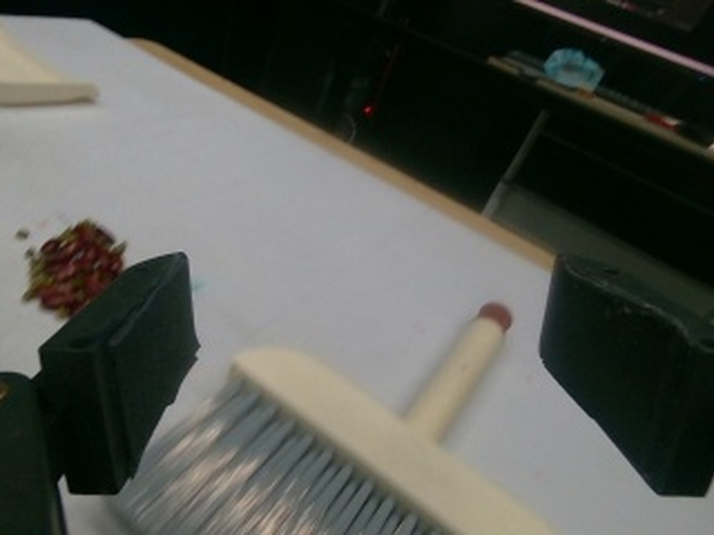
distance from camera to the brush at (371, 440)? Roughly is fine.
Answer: 8 in
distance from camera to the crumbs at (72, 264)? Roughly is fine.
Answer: 9 in
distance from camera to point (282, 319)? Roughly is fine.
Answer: 11 in
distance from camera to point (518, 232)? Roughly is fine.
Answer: 67 in
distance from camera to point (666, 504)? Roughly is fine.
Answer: 10 in
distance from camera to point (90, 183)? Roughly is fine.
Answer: 12 in
